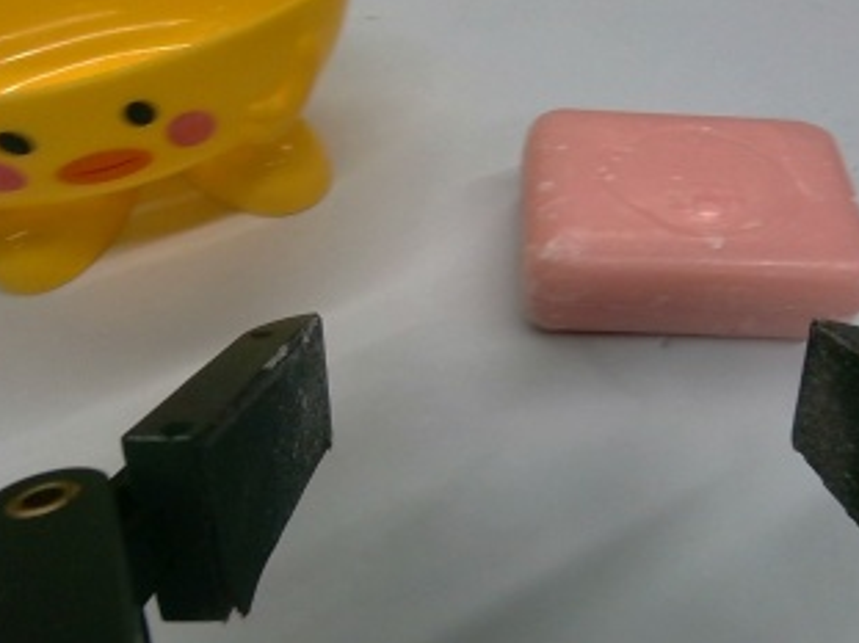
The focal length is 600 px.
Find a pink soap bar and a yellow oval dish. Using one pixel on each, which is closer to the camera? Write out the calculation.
Pink soap bar: pixel (694, 235), depth ≈ 12.7 cm
Yellow oval dish: pixel (100, 86), depth ≈ 10.2 cm
Comparison: 10.2 < 12.7
Closer to the camera: yellow oval dish
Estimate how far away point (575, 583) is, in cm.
11.7
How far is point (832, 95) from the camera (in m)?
0.200
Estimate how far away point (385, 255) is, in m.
0.157
